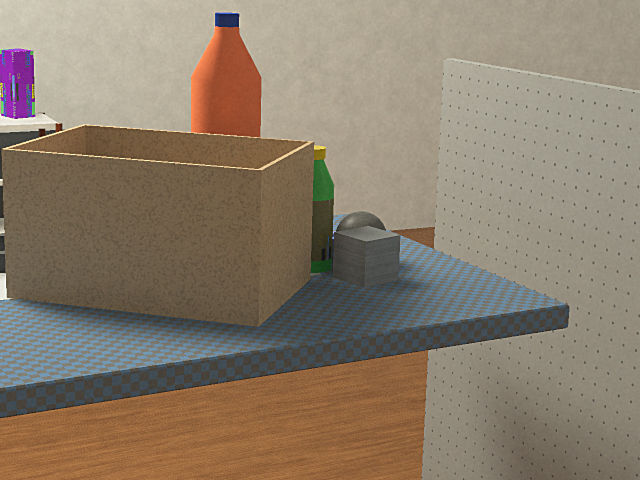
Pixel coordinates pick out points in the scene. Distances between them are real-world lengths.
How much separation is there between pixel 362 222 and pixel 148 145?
28.4 cm

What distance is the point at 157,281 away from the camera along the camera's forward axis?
4.354 feet

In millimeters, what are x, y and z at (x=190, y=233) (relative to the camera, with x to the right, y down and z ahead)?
(-138, -7, 1304)

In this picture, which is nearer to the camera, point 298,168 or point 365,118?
point 298,168

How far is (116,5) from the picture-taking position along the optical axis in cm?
486.3

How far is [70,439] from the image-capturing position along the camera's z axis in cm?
323.2

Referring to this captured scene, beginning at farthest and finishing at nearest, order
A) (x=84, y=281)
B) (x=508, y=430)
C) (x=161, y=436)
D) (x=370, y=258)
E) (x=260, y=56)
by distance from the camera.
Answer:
(x=260, y=56) → (x=161, y=436) → (x=508, y=430) → (x=370, y=258) → (x=84, y=281)

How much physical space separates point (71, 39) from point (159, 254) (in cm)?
367.9

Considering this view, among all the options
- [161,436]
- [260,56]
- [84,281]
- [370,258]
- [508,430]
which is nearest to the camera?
[84,281]

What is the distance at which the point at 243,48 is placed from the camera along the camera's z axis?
4.953 feet

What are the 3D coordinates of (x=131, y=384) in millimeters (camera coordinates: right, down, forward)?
(-181, 139, 1174)

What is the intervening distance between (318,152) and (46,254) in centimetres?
35.5

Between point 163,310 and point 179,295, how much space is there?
0.087 ft

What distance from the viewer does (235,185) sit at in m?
1.277

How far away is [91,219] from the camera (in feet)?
4.369

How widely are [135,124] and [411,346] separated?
382.7 cm

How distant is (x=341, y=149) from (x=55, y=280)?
162.49 inches

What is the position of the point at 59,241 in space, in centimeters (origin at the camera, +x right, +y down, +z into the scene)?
(-28.7, 0.2, 134.9)

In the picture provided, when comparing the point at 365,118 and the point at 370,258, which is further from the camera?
the point at 365,118

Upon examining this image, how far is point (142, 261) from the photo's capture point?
52.22 inches

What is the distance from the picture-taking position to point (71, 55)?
4832 mm

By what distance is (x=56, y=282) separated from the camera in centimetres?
136.1
